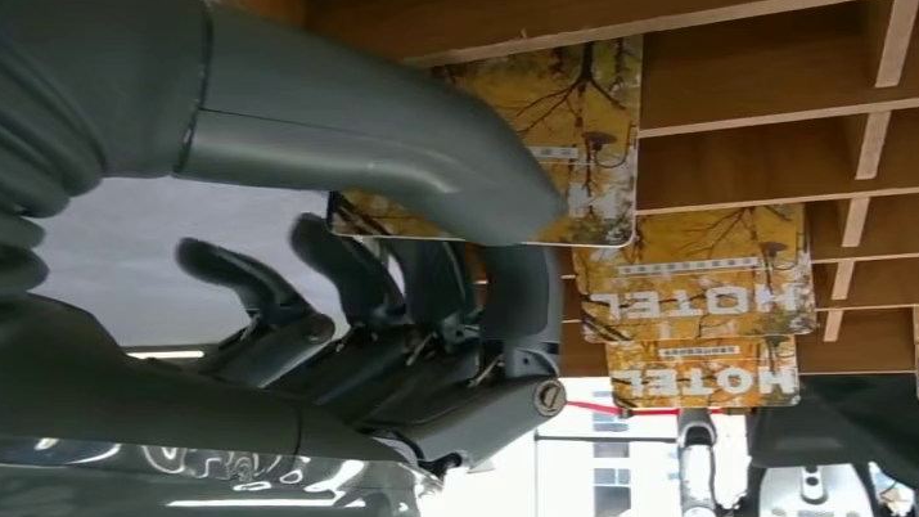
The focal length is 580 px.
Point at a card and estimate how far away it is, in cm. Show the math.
Location: (707, 278)
Edges: (577, 286), (810, 267)
Apparent size = √((810 - 577)² + (286 - 267)²) = 234 px
Physical size ≈ 6.4 cm
Depth = focal length × physical size / apparent size = 580 × 6.4 / 234 = 15.9 cm
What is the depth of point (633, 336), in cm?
16.8
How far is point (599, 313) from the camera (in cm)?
17.1
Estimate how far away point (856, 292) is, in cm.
17.5
